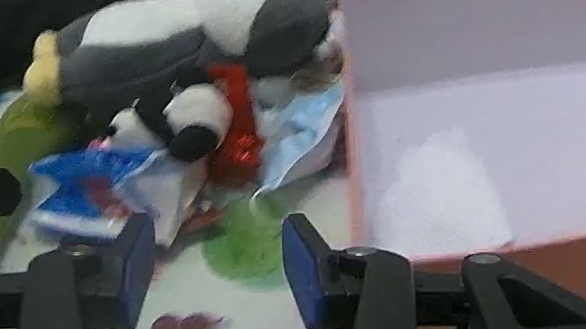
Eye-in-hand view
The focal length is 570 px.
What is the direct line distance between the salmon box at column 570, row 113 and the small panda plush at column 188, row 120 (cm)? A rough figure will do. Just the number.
34
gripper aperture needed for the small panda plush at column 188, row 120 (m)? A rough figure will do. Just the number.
0.09
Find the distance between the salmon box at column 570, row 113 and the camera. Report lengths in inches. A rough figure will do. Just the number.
18
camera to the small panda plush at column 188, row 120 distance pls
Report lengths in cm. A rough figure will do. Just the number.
45
